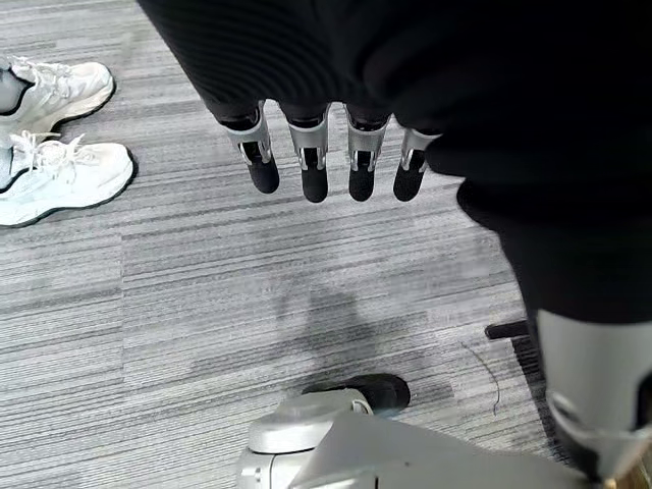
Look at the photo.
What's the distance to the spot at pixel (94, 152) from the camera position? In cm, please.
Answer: Around 57.4 centimetres
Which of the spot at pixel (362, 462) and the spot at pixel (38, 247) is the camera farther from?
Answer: The spot at pixel (38, 247)
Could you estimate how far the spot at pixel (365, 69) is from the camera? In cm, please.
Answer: Around 6.5 centimetres
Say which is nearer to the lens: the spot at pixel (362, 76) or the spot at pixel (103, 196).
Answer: The spot at pixel (362, 76)
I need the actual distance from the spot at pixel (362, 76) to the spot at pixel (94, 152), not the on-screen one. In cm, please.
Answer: Around 68.6 centimetres
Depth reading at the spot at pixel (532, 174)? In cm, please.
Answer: Around 5.8 centimetres
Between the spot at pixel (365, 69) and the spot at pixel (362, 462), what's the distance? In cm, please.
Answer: Around 17.1 centimetres
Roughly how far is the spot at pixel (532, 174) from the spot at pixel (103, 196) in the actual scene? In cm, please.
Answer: Around 66.9 centimetres
